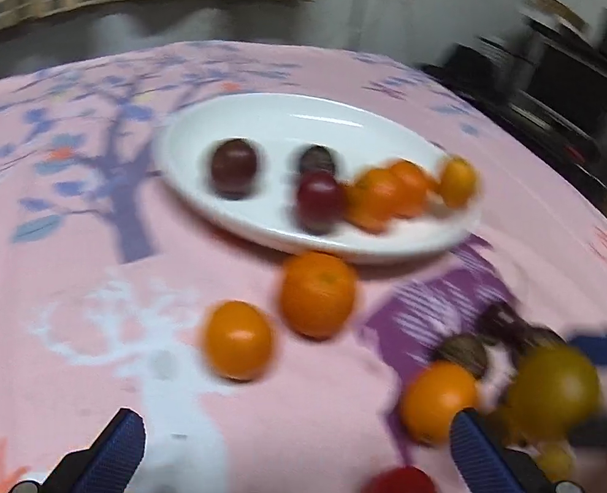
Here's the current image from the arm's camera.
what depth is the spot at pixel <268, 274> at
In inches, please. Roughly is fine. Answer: The camera is 9 in from the spot at pixel <268, 274>.
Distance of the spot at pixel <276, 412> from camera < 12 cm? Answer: No.
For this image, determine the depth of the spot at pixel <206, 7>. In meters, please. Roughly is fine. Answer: Looks like 0.90 m.
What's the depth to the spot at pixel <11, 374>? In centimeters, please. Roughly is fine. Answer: Close to 14 cm.
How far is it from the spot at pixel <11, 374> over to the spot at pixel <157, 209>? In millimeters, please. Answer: ~144 mm
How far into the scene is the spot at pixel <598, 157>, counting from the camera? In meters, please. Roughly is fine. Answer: Somewhere near 0.89 m.
